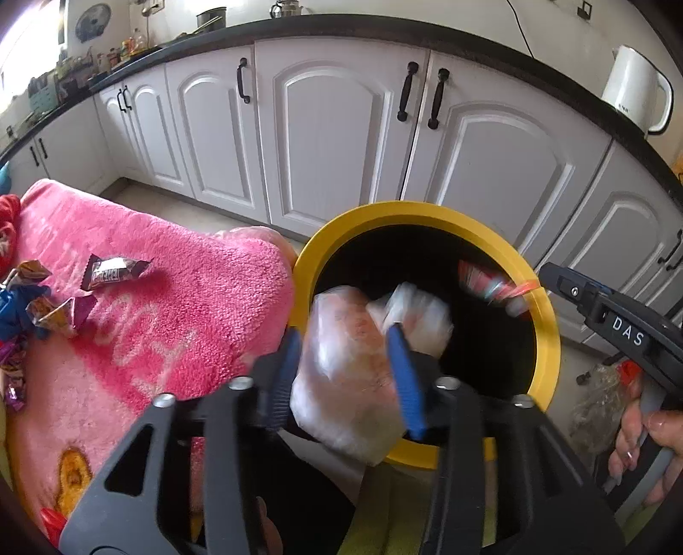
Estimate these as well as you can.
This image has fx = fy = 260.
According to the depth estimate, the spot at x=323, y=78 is 44.8 centimetres from the camera.
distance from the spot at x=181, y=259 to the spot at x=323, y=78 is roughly 49.4 centimetres
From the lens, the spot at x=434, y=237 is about 30.7 centimetres away.
